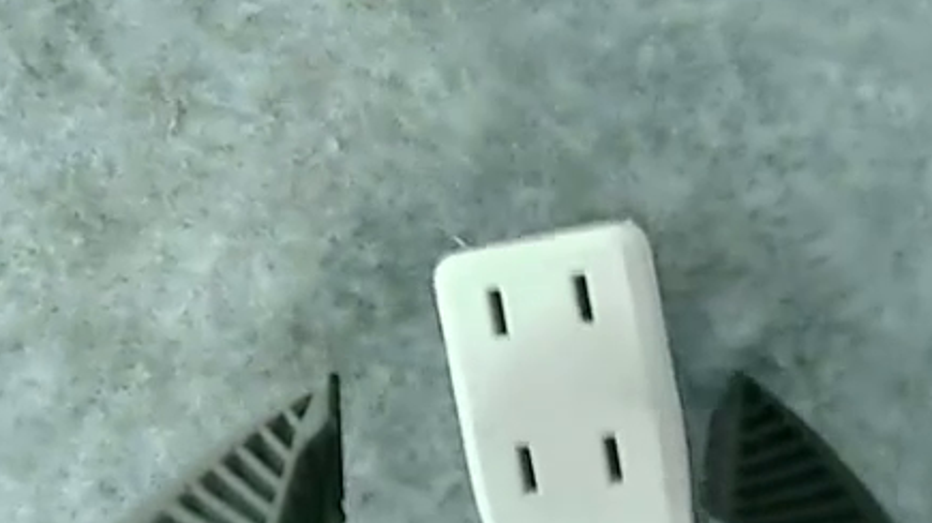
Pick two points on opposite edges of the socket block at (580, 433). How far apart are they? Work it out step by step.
Actual span ~ 3.0 cm
Opposite edges: (465, 456), (681, 414)
Span in pixels = sqrt((681 - 465)**2 + (456 - 414)**2) = 220 px
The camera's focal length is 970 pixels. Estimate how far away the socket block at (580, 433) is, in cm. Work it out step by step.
Depth = focal length * actual span / span in pixels = 970 * 3.0 / 220 = 13.2 cm
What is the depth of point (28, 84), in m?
0.162
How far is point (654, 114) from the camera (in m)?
0.140
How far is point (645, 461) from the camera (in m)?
0.130
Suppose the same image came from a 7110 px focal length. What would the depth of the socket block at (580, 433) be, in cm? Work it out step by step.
Depth = focal length * actual span / span in pixels = 7110 * 3.0 / 220 = 97.0 cm
